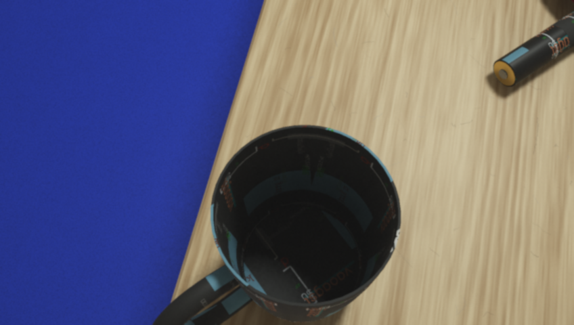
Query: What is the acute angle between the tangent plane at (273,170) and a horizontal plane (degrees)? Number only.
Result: 86
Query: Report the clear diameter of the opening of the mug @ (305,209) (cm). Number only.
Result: 7.3
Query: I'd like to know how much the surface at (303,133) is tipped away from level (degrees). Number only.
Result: 89
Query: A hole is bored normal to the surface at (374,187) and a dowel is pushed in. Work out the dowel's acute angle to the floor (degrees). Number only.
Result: 3
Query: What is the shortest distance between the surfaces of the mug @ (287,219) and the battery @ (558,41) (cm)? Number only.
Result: 13.2
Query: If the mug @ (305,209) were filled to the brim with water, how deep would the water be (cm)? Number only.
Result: 8.4
